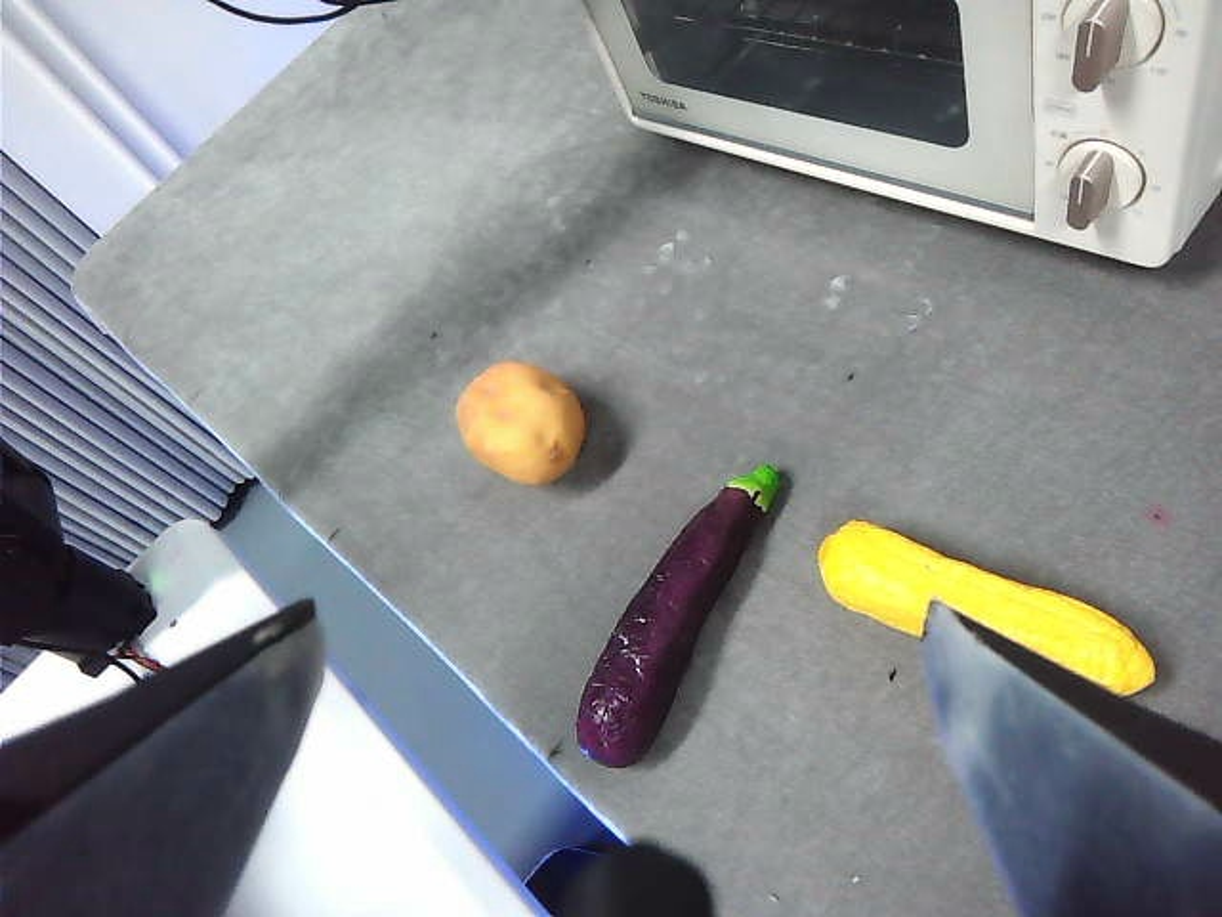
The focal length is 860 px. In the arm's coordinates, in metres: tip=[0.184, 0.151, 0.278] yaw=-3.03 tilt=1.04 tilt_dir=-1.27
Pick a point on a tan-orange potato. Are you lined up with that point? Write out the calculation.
Tan-orange potato: at (520, 423)
Where the gripper would land if lowered straight down: (826, 912)
Offset right in the picture ≈ -0.124 m
Offset up in the picture ≈ 0.226 m
Picture right, in the arm's axes = (cos(yaw), sin(yaw)) = (cos(-3.03), sin(-3.03)) = (-0.994, -0.111)
Picture up, in the arm's axes = (-sin(yaw), cos(yaw)) = (0.111, -0.994)
Move = offset right × picture right + offset up × picture up = -0.124 × (-0.994, -0.111) + 0.226 × (0.111, -0.994) = (0.148, -0.211) m
Goal = tip + move = (0.184, 0.151) + (0.148, -0.211) = (0.332, -0.060) m
Distance to move = √(0.148² + (-0.211)²) = 0.258 m
Lined up (within 0.02 m)? 0.258 ≥ 0.02, so no
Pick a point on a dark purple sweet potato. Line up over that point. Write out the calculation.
Dark purple sweet potato: at (673, 619)
Where the gripper would land if lowered straight down: (826, 912)
Offset right in the picture ≈ -0.050 m
Offset up in the picture ≈ 0.114 m
Picture right, in the arm's axes = (cos(yaw), sin(yaw)) = (cos(-3.03), sin(-3.03)) = (-0.994, -0.111)
Picture up, in the arm's axes = (-sin(yaw), cos(yaw)) = (0.111, -0.994)
Move = offset right × picture right + offset up × picture up = -0.050 × (-0.994, -0.111) + 0.114 × (0.111, -0.994) = (0.062, -0.108) m
Goal = tip + move = (0.184, 0.151) + (0.062, -0.108) = (0.246, 0.043) m
Distance to move = √(0.062² + (-0.108)²) = 0.125 m
Lined up before moving (within 0.02 m)? 0.125 ≥ 0.02, so no
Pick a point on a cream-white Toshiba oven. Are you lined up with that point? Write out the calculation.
Cream-white Toshiba oven: at (898, 86)
Where the gripper would land if lowered straight down: (826, 912)
Offset right in the picture ≈ 0.093 m
Offset up in the picture ≈ 0.339 m
Picture right, in the arm's axes = (cos(yaw), sin(yaw)) = (cos(-3.03), sin(-3.03)) = (-0.994, -0.111)
Picture up, in the arm's axes = (-sin(yaw), cos(yaw)) = (0.111, -0.994)
Move = offset right × picture right + offset up × picture up = 0.093 × (-0.994, -0.111) + 0.339 × (0.111, -0.994) = (-0.055, -0.347) m
Goal = tip + move = (0.184, 0.151) + (-0.055, -0.347) = (0.129, -0.196) m
Distance to move = √((-0.055)² + (-0.347)²) = 0.351 m
Lined up (within 0.02 m)? 0.351 ≥ 0.02, so no
